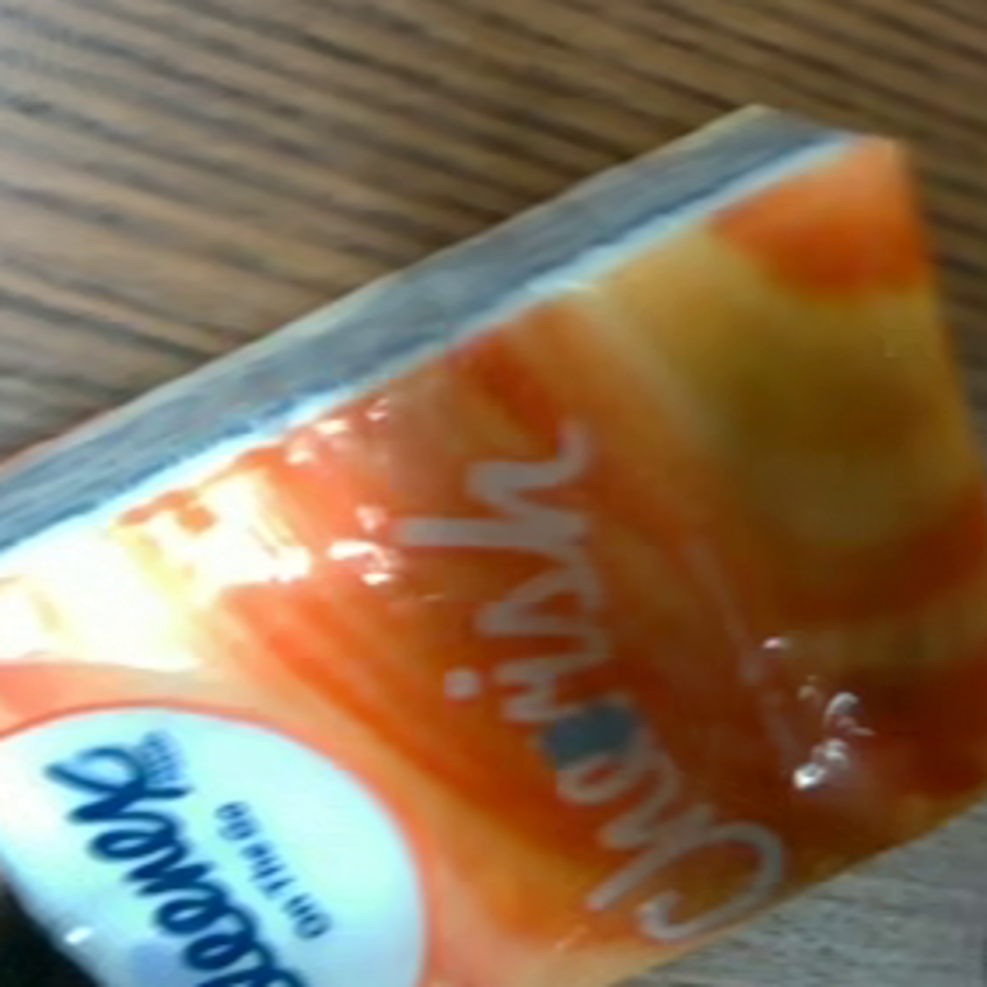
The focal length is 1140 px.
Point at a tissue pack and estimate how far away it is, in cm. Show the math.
Position in the image: (491, 645)
Edge pixels: (5, 871), (962, 407)
Span in the image = sqrt((962 - 5)^2 + (871 - 407)^2) = 1064 px
Actual span ≈ 6.9 cm
Distance = focal length * actual span / span in the image = 1140 * 6.9 / 1064 = 7.4 cm
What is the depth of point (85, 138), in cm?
8.8
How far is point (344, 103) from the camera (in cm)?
9.1
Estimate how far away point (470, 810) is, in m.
0.076
